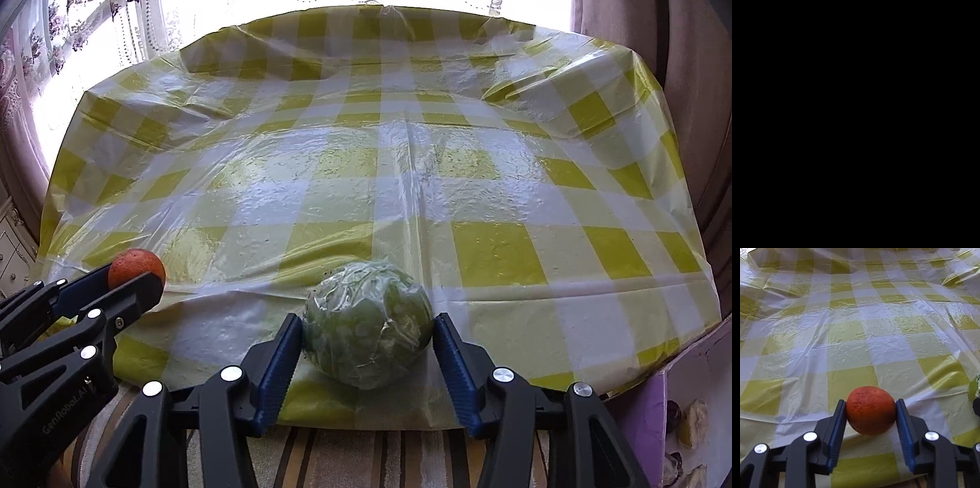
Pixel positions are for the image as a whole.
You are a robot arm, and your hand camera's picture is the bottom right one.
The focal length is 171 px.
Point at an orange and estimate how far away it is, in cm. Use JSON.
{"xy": [871, 414], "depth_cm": 10.4}
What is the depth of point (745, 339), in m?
0.26
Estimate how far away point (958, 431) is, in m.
0.14
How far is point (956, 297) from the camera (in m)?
0.39
